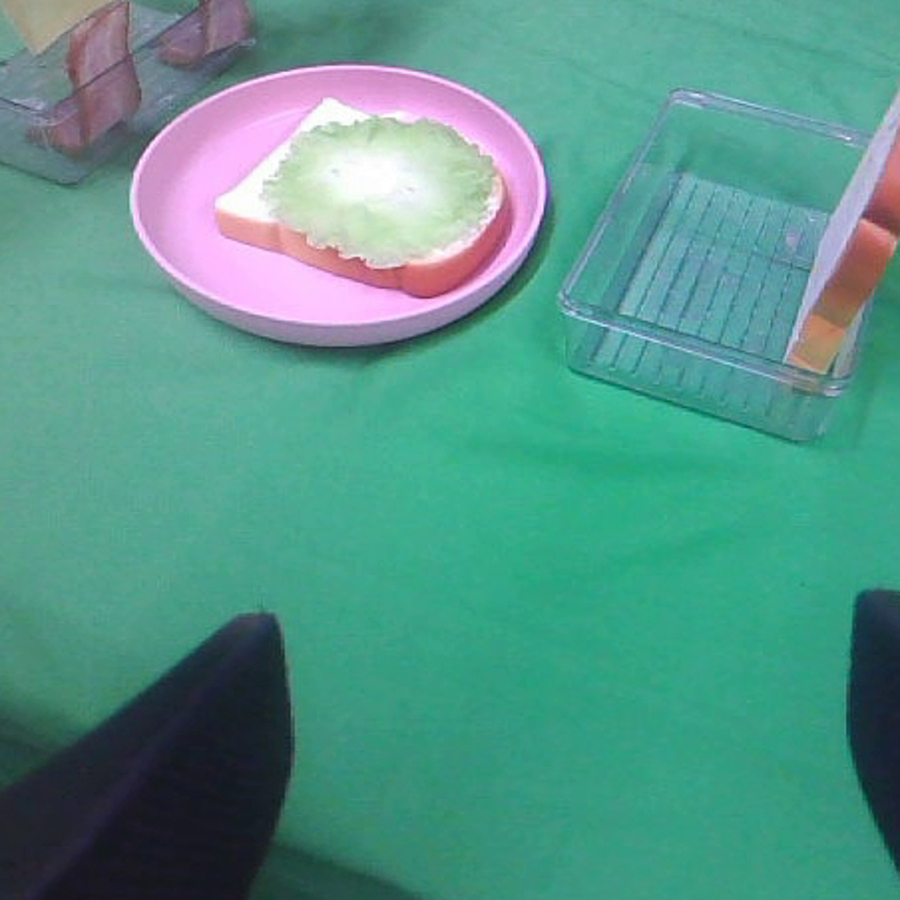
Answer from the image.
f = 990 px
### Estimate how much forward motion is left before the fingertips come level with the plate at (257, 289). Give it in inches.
about 15.0 in

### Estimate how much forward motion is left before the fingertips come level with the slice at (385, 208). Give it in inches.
about 15.7 in

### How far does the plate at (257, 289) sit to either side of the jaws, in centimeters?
left: 13.8 cm

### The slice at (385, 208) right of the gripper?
nope

